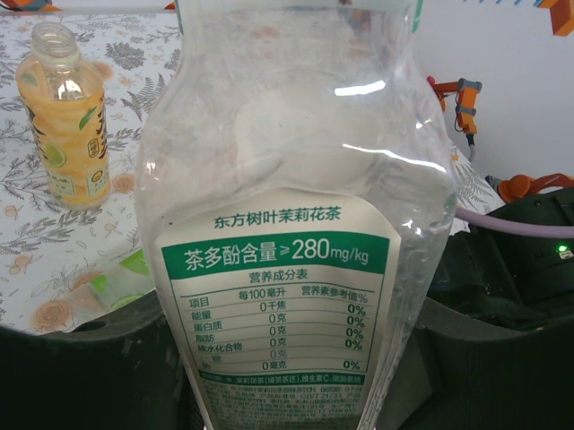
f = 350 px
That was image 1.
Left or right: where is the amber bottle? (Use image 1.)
left
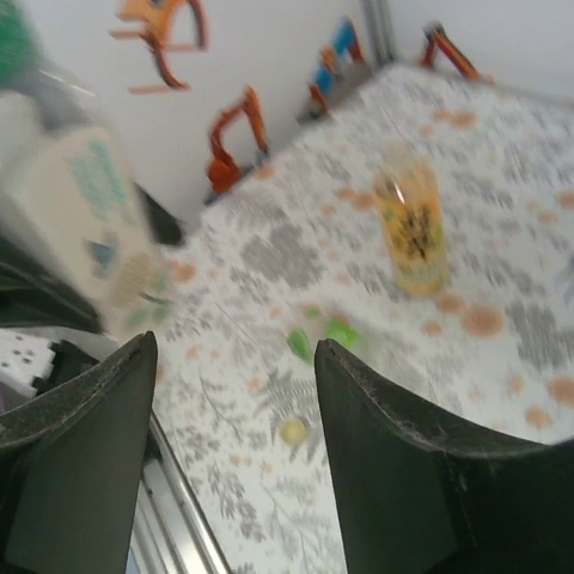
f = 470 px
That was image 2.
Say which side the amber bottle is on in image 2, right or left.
right
